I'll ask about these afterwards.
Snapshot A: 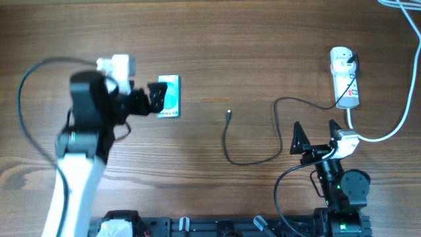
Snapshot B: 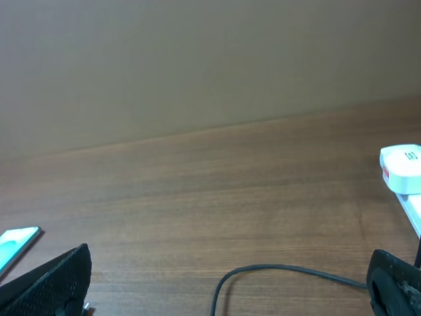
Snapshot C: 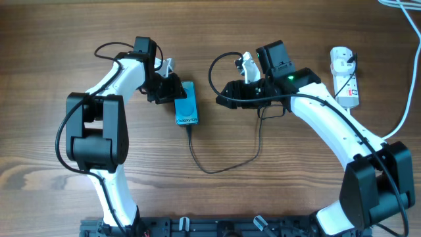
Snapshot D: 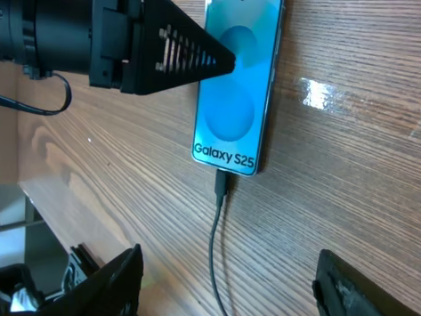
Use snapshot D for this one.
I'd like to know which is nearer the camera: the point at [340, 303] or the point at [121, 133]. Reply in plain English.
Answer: The point at [340, 303], by the look of it.
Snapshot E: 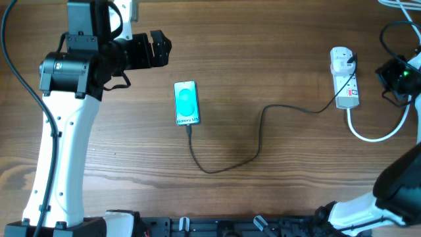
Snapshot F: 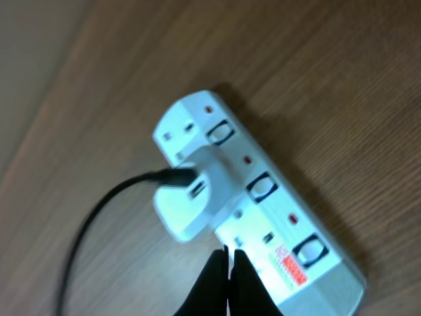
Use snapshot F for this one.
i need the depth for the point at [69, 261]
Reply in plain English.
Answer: 38.3 centimetres from the camera.
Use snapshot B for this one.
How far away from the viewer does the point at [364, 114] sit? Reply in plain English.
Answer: The camera is 51.0 centimetres from the point at [364, 114].
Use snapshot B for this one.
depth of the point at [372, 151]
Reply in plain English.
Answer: It's roughly 41.0 centimetres from the lens.
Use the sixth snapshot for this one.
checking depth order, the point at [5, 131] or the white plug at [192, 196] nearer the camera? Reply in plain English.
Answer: That would be the white plug at [192, 196].
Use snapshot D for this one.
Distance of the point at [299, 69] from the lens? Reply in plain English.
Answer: Somewhere near 21.1 centimetres.
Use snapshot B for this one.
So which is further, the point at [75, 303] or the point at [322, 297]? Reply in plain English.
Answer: The point at [322, 297], it's more distant.
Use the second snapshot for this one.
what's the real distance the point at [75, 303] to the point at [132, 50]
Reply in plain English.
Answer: About 56.6 centimetres.
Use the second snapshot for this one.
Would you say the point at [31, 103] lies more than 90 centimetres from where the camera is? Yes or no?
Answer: no
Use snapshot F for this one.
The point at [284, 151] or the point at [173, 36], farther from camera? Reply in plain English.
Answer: Probably the point at [173, 36].
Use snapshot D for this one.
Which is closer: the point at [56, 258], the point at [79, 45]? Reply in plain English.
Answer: I'd say the point at [79, 45].
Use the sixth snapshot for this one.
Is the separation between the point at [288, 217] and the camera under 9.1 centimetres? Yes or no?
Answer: no
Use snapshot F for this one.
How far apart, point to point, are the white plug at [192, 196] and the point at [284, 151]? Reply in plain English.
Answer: Close to 7.9 centimetres.
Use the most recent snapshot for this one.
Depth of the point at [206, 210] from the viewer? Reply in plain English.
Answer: Its depth is about 19.2 centimetres.
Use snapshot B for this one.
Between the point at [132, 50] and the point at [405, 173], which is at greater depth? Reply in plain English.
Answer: It would be the point at [132, 50].
